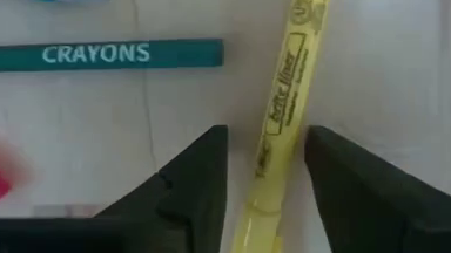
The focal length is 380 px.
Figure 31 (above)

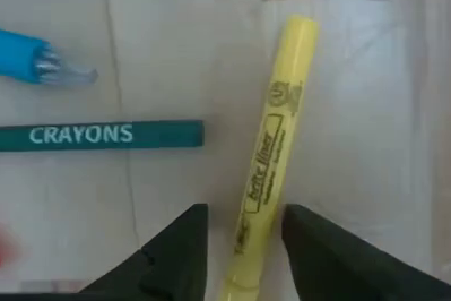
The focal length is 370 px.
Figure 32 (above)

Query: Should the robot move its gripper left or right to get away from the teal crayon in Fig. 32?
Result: right
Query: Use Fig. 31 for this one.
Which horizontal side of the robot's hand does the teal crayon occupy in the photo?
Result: left
